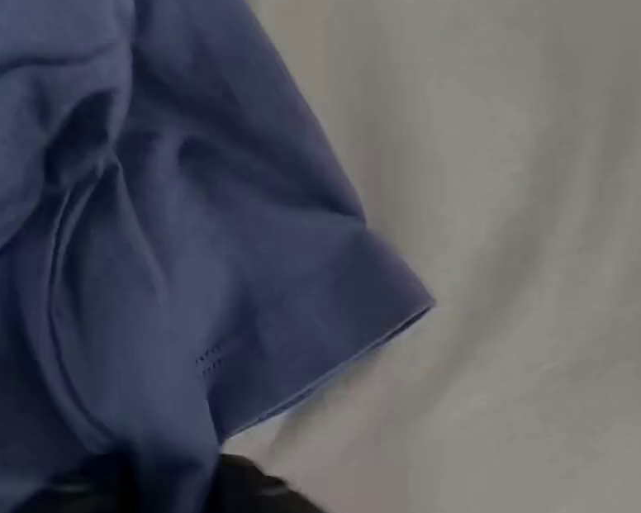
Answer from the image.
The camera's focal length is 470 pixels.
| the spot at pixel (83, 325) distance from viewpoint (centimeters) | 9.1 |
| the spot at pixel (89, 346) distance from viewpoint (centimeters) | 9.1 |
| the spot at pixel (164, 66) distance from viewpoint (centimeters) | 10.7 |
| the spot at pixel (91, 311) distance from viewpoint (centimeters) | 9.2 |
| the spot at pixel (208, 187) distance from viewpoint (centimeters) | 11.0 |
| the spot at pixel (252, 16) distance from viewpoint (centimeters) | 11.3 |
